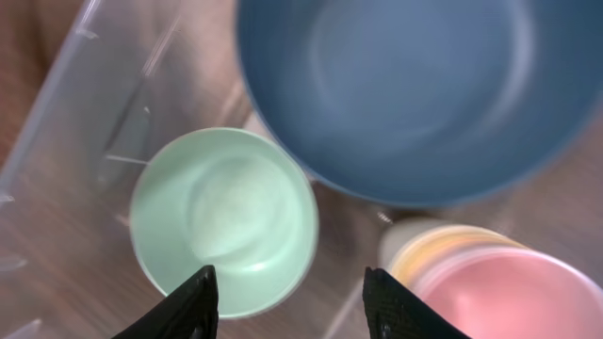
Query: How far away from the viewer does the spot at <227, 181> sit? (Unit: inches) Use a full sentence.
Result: From the lens, the spot at <227, 181> is about 9.6 in away.
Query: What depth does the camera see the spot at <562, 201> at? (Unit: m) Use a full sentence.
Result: Along the camera's viewing axis, the spot at <562, 201> is 0.227 m out.
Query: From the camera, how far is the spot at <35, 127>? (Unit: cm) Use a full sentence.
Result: Seen from the camera, the spot at <35, 127> lies at a depth of 27.4 cm.
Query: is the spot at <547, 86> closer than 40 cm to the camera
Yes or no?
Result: Yes.
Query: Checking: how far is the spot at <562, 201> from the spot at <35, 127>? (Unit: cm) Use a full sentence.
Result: Going straight from the spot at <562, 201> to the spot at <35, 127> covers 44.3 cm.
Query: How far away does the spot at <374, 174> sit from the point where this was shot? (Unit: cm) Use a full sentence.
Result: The distance from the camera to the spot at <374, 174> is 19.3 cm.
